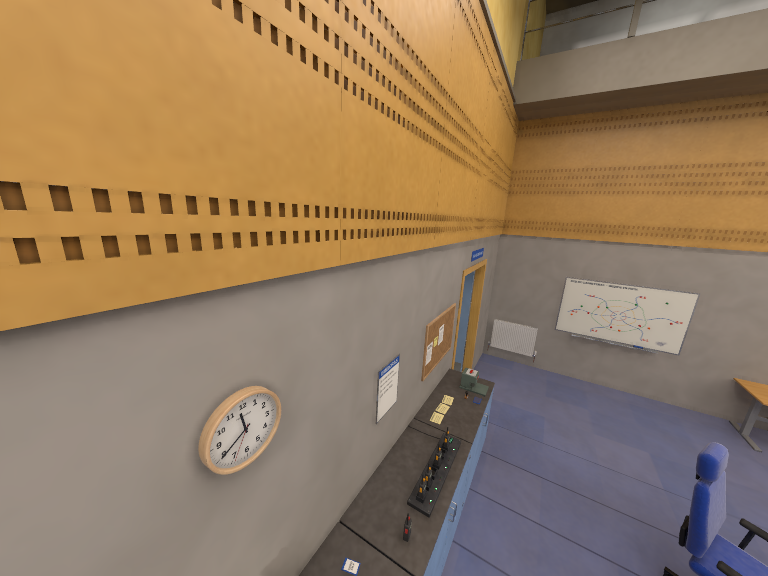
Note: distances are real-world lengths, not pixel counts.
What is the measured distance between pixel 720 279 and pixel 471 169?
4340 millimetres

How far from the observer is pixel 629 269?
15.119 feet

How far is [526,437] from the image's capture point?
12.472 feet

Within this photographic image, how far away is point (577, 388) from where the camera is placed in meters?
4.997

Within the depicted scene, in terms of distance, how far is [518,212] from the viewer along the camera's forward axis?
17.213 ft

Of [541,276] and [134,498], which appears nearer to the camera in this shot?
[134,498]

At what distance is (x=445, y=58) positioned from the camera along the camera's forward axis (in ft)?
6.433

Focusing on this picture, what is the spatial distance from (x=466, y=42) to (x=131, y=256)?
2.784m

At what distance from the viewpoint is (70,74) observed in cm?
54.0

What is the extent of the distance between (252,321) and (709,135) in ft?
20.288

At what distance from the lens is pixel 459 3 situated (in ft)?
6.601

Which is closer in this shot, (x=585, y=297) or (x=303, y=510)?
(x=303, y=510)

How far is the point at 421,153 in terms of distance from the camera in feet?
6.192

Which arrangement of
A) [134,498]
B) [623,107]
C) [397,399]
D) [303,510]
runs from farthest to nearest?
[623,107] > [397,399] > [303,510] > [134,498]

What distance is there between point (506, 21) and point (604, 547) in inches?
221.21

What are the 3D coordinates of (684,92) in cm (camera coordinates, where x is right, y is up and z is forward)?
(394.9, 256.9, 365.3)

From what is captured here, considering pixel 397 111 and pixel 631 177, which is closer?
pixel 397 111

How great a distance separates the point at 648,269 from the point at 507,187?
2606mm

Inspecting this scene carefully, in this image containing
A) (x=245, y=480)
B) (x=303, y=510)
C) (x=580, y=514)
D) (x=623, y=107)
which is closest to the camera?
(x=245, y=480)

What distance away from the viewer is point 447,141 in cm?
225.0

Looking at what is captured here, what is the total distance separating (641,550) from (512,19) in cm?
592.8

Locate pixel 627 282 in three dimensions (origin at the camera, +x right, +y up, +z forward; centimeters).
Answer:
(407.7, 9.2, 465.4)

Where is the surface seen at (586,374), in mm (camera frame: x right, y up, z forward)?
(3801, -1624, 5218)
